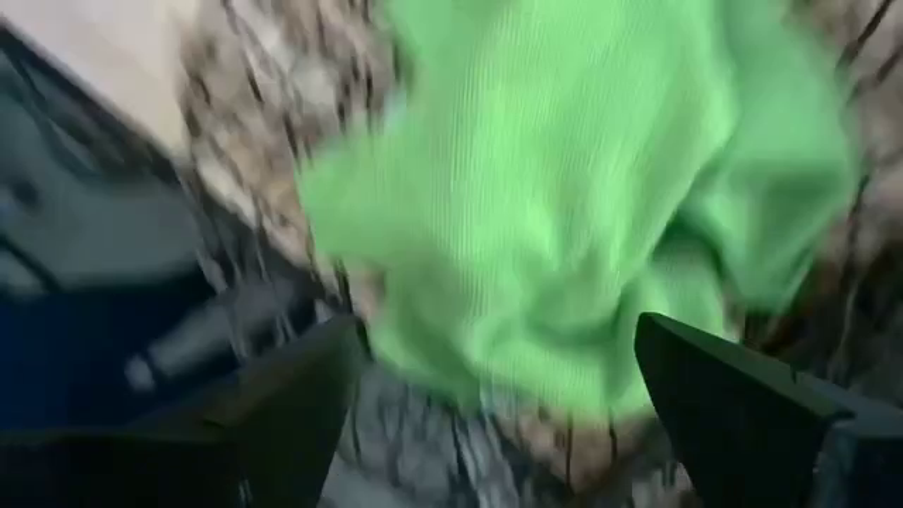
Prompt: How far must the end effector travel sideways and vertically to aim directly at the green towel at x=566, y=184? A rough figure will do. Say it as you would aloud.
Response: Three centimetres right and two centimetres up.

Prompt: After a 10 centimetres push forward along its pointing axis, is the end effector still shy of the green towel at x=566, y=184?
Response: No.

